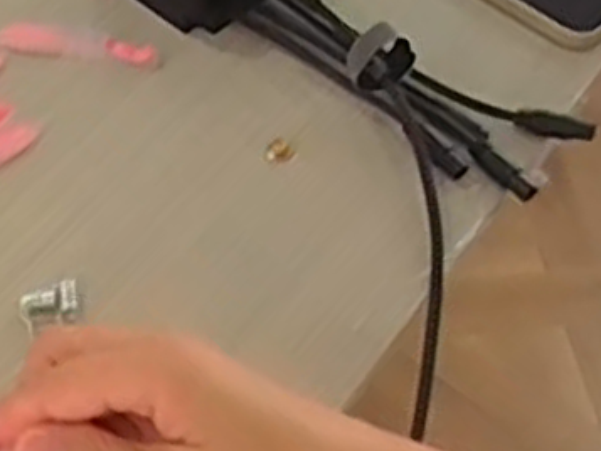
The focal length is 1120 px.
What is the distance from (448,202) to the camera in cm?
47.7

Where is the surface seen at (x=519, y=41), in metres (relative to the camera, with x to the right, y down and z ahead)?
(0.100, -0.085, 0.531)

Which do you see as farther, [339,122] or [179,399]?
[339,122]

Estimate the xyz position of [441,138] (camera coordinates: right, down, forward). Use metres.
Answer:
(0.060, -0.037, 0.486)

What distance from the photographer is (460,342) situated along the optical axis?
1298 millimetres

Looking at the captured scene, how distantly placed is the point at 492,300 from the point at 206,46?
858mm

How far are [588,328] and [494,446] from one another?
18.7 centimetres

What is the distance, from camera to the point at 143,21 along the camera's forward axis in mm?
533

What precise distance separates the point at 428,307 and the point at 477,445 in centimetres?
82.2

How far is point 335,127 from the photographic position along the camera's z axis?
1.621 ft

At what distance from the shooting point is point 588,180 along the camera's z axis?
1448 millimetres

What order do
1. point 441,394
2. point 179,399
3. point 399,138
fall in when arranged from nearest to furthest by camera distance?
1. point 179,399
2. point 399,138
3. point 441,394

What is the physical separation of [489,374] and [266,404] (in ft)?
3.194

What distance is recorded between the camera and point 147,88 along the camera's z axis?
0.501 metres

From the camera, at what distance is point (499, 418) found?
49.78 inches

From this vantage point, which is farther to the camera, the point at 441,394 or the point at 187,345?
the point at 441,394

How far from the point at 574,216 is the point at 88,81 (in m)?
1.012

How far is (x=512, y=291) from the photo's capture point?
133.0 cm

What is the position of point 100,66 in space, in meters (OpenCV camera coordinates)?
(-0.091, -0.072, 0.501)

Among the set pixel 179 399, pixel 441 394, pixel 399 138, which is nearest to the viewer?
pixel 179 399

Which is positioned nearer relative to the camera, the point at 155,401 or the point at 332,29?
the point at 155,401

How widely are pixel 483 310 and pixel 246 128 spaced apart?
2.848 ft

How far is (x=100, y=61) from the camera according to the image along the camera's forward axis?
1.648 feet
